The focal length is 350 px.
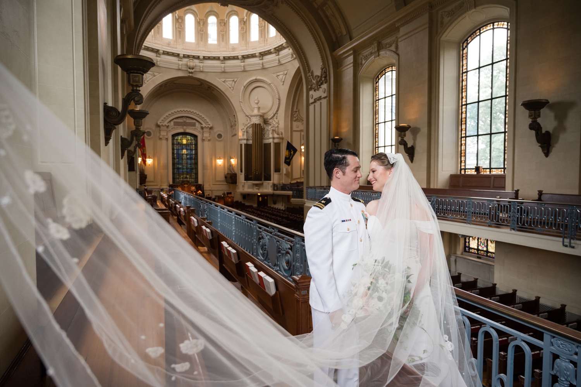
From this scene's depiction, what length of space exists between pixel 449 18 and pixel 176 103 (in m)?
21.6

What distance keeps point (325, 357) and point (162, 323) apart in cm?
111

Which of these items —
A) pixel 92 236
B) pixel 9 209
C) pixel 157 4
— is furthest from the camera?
pixel 157 4

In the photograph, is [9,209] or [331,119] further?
[331,119]

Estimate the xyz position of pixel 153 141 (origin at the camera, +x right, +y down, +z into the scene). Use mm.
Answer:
(-10437, -3953, 26688)

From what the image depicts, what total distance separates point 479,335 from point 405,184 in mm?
1228

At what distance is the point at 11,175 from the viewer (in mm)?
884

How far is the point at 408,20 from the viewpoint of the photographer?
11930 mm

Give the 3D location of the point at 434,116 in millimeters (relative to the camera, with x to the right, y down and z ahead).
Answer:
(4634, -2495, 11273)

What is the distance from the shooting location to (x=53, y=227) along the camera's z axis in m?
1.17

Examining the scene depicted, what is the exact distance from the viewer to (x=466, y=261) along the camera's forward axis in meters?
10.4

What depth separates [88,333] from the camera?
1229 millimetres

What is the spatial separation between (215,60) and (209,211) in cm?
1809

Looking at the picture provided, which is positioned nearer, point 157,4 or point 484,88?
point 484,88

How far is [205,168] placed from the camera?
2792 centimetres

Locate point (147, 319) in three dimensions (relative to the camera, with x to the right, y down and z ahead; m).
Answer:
(-0.54, 0.48, 1.32)

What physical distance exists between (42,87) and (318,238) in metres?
2.55

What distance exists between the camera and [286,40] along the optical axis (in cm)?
1753

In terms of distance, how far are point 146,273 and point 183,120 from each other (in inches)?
1092

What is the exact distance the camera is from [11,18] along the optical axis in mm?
1021

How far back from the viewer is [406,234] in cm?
227

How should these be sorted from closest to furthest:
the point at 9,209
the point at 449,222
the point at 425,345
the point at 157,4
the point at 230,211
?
1. the point at 9,209
2. the point at 425,345
3. the point at 230,211
4. the point at 449,222
5. the point at 157,4

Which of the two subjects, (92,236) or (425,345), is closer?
(92,236)
